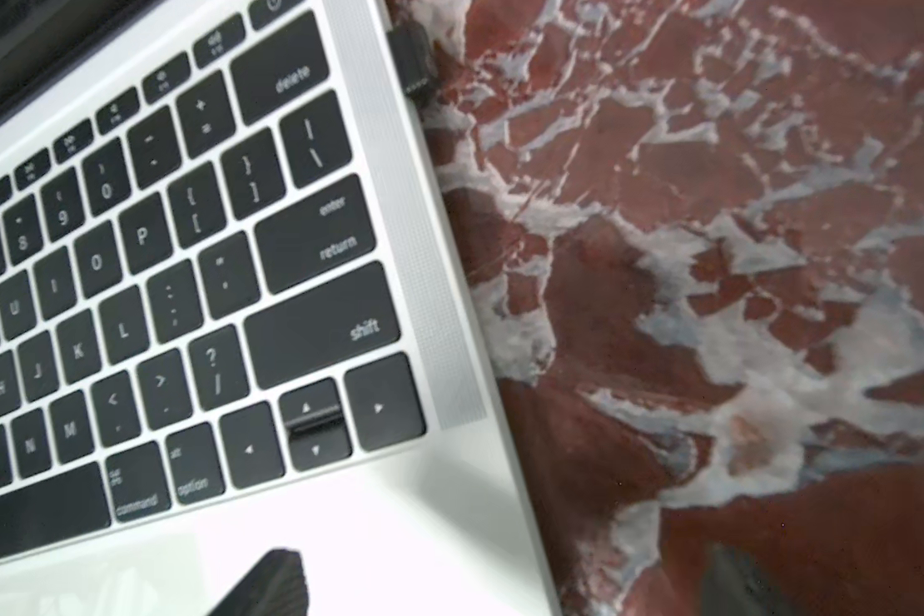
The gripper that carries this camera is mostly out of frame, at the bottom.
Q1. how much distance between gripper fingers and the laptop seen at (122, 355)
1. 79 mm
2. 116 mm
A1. 2

